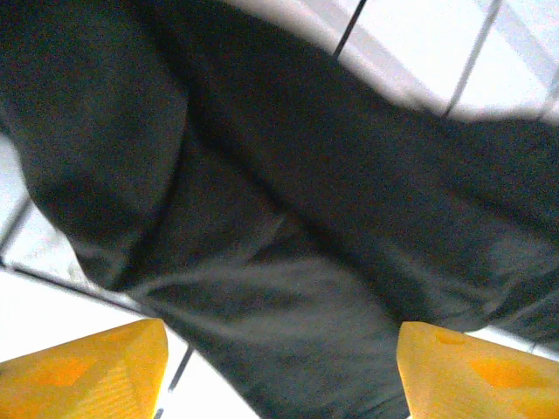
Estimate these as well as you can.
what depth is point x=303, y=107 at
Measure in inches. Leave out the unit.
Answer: 8
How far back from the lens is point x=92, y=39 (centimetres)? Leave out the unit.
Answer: 13
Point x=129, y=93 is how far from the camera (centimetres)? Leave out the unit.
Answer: 14
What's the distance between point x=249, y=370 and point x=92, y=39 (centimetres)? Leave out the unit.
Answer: 18
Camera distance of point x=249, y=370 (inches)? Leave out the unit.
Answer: 8
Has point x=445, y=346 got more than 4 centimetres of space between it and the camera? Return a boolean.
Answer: true
